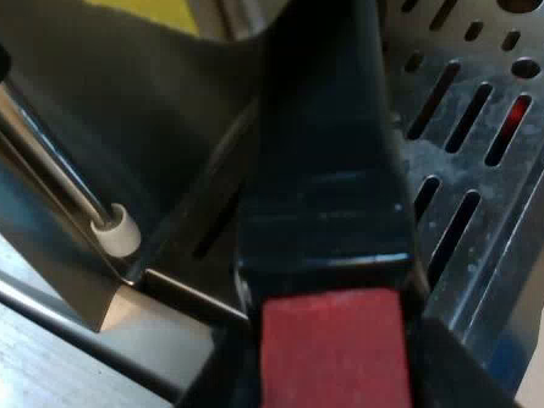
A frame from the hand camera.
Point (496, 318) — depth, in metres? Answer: 0.239 m
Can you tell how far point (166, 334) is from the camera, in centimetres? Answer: 25.9 cm
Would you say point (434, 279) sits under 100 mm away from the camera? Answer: nope
